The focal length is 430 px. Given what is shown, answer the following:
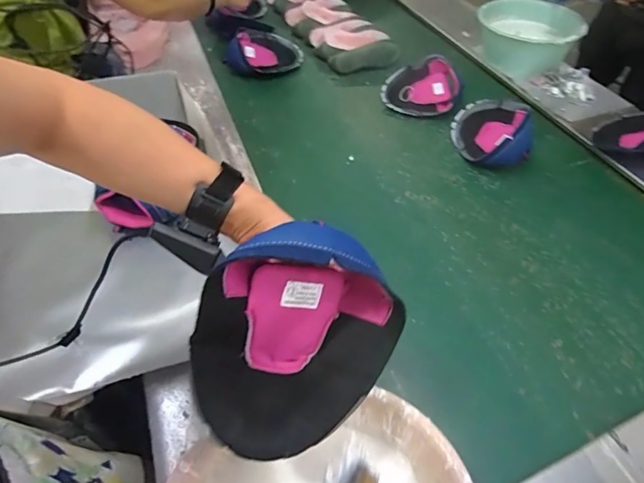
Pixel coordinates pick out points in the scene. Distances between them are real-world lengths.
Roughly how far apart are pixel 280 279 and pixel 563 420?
1.608 ft

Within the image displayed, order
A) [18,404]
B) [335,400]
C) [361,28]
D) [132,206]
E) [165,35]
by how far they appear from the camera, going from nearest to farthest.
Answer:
[335,400]
[18,404]
[132,206]
[361,28]
[165,35]

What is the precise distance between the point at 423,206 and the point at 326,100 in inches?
20.33

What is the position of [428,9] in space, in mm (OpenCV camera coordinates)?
(427, -925, 1654)

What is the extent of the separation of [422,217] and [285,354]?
0.568 metres

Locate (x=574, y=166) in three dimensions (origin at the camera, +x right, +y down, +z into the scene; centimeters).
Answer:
(61.8, -18.3, 97.1)

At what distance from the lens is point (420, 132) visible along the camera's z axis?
110.6 centimetres

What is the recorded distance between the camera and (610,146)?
3.220 ft

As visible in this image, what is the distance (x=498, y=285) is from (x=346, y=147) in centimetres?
53.0

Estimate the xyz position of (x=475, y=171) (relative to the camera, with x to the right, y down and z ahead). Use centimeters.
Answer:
(37.0, -16.9, 98.4)

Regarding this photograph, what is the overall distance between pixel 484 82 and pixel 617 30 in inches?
29.63

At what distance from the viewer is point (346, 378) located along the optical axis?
15.73 inches

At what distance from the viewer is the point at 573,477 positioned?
1.721 ft

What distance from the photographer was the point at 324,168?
3.486 ft

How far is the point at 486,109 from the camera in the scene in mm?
1027

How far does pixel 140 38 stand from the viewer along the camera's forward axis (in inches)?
60.50

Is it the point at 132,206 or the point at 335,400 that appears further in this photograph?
the point at 132,206

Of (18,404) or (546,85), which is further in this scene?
(546,85)

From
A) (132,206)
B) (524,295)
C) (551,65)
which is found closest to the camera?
(524,295)

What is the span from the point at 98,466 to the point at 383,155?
809 millimetres

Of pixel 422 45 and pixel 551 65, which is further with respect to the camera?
pixel 422 45

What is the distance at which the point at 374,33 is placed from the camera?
4.519 feet

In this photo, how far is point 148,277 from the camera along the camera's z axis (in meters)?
0.800
